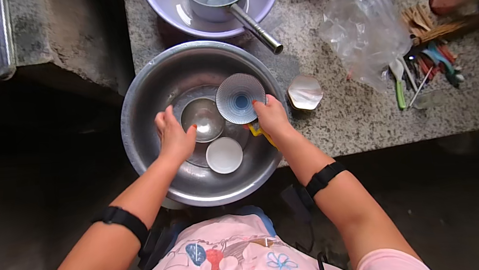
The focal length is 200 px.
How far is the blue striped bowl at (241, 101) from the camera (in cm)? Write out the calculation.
Edges: (241, 73), (241, 124)
Physical span ≈ 12.2 cm
Apparent span = 124 - 73 = 51 px
Distance = focal length × physical span / apparent span = 200 × 12.2 / 51 = 47.8 cm
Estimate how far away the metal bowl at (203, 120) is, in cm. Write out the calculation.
Edges: (203, 97), (203, 143)
Physical span ≈ 12.2 cm
Apparent span = 143 - 97 = 46 px
Distance = focal length × physical span / apparent span = 200 × 12.2 / 46 = 53.0 cm
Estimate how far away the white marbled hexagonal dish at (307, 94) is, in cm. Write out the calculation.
Edges: (286, 92), (323, 92)
Physical span ≈ 10.9 cm
Apparent span = 323 - 286 = 37 px
Distance = focal length × physical span / apparent span = 200 × 10.9 / 37 = 58.9 cm
